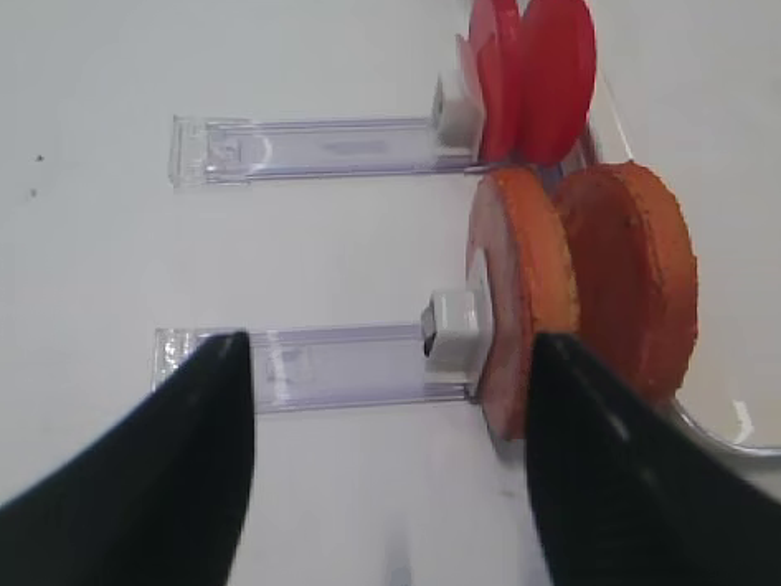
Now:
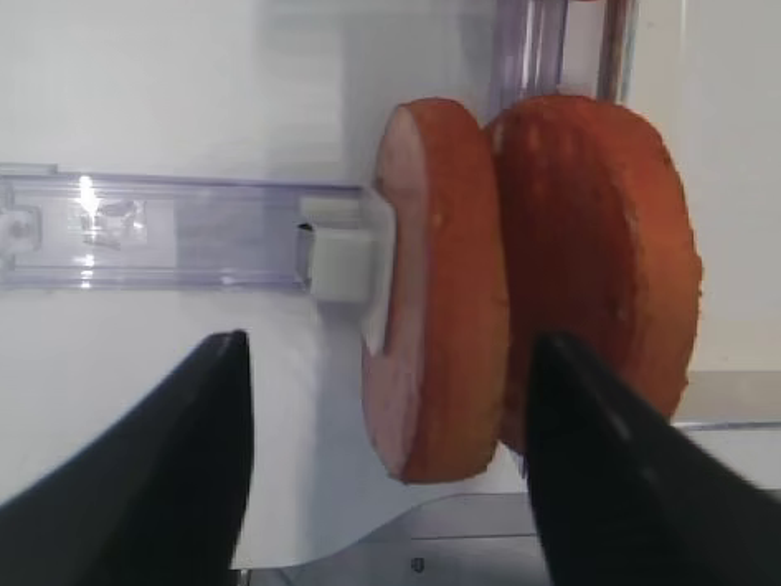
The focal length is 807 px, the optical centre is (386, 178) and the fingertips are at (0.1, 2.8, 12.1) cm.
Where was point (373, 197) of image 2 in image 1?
[471, 265]
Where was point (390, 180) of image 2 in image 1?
[480, 240]
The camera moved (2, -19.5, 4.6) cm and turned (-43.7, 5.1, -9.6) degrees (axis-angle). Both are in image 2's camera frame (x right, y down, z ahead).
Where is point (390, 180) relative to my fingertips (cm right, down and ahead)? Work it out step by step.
Same point in image 1: (480, 240)
Lens distortion: small
Corrected for the turn = (480, 240) rotated by (43.7, -5.1, 9.6) degrees = (469, -462)
Shift in y = -462 - 180 = -642 px
Pixels from centre = -462 - 178 = -640 px
Depth = (focal length * move down - pixels from centre * move ahead) / shift = (807 * (-19.5) - (-640) * 4.6) / (-642) = (-15736.5 - (-2944)) / (-642) = -12792.5 / (-642) = 19.9 cm
Right of the camera = (x - centre x) * depth / focal length = (390 - 386) * 19.9 / 807 = 0.1 cm
Down from the camera = (y - centre y) * depth / focal length = (180 - 178) * 19.9 / 807 = 0.0 cm
Offset = (right, down, depth) - fingertips = (0.1, 0.0, 19.9) - (0.1, 2.8, 12.1) = (0.0, -2.8, 7.8) cm
Is that point where the fingertips would close? no
